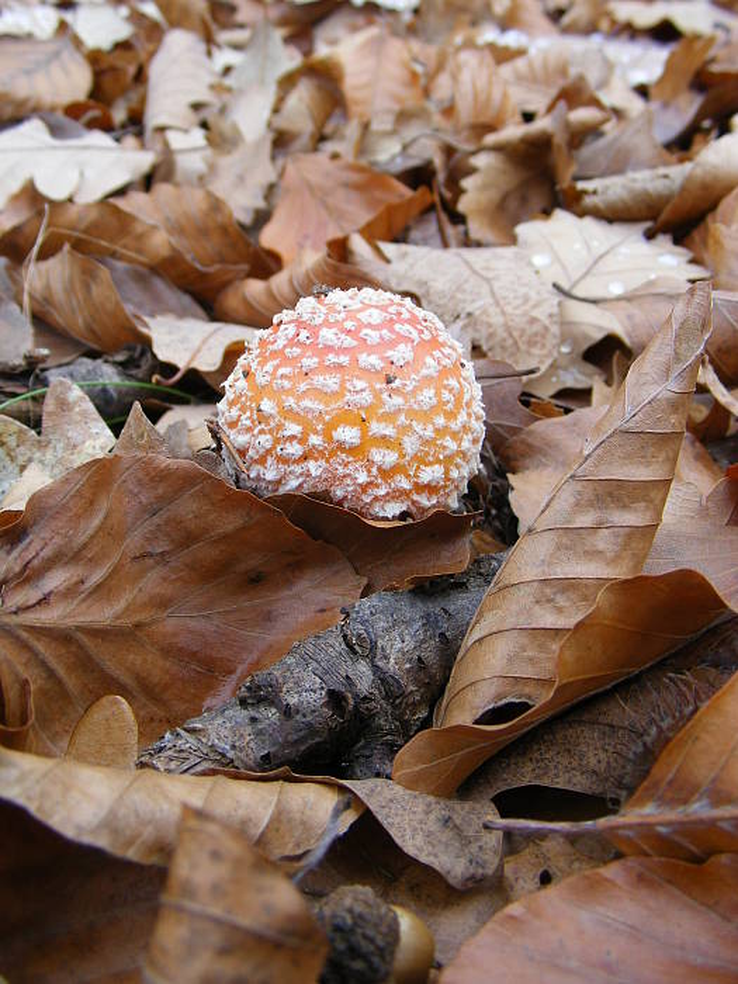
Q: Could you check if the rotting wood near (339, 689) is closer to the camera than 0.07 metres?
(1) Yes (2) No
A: 2
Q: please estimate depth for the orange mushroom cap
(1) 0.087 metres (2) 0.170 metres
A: 2
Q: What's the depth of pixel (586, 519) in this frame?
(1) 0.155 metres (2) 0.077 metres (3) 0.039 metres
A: 1
